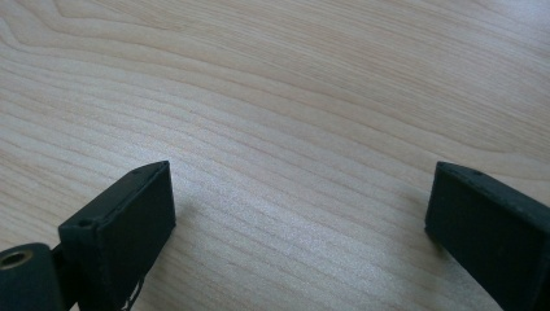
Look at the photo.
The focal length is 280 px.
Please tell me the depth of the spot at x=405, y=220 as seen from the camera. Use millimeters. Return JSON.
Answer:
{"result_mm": 100}
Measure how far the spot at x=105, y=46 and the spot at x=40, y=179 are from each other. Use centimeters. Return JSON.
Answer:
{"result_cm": 7.1}
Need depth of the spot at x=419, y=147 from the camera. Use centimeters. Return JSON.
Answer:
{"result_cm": 11.3}
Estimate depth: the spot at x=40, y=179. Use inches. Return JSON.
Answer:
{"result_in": 4.2}
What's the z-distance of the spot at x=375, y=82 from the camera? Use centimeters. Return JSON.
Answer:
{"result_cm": 12.8}
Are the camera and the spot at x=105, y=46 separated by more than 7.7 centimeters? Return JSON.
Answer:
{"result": true}
